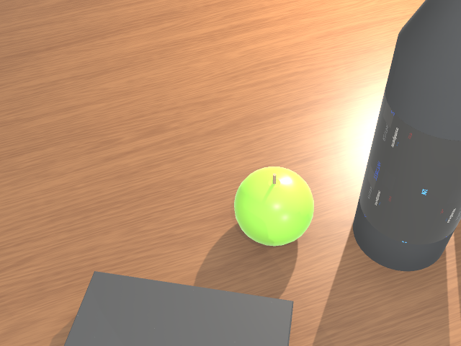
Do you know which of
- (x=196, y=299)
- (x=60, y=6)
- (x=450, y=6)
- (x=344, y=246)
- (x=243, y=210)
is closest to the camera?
(x=450, y=6)

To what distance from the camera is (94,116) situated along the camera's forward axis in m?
0.534

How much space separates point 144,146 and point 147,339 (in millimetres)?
217

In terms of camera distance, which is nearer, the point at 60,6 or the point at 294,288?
the point at 294,288

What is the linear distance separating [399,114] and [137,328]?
0.225 m

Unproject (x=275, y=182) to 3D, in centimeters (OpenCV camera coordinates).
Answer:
(3.5, 0.8, 38.2)

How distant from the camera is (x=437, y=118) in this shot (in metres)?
0.275

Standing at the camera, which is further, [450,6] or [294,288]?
[294,288]

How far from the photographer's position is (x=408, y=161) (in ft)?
1.014

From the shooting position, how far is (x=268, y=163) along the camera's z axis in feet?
1.565

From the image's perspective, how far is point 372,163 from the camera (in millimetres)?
347

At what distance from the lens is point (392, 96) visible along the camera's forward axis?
0.975 feet

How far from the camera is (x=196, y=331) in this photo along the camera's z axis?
0.342 metres

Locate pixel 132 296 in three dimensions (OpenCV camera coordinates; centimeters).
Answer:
(-7.1, 9.0, 36.1)

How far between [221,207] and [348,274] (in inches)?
4.92

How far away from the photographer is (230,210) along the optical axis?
0.444 m

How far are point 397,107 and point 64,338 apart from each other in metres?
0.290

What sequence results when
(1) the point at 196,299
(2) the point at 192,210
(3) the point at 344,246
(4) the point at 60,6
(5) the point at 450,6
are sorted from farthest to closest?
1. (4) the point at 60,6
2. (2) the point at 192,210
3. (3) the point at 344,246
4. (1) the point at 196,299
5. (5) the point at 450,6

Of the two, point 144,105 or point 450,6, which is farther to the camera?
point 144,105

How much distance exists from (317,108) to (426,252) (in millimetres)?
205

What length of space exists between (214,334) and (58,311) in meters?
0.134

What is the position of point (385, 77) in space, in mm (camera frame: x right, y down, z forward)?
(172, -106, 551)

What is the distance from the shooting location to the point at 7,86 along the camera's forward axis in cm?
57.6
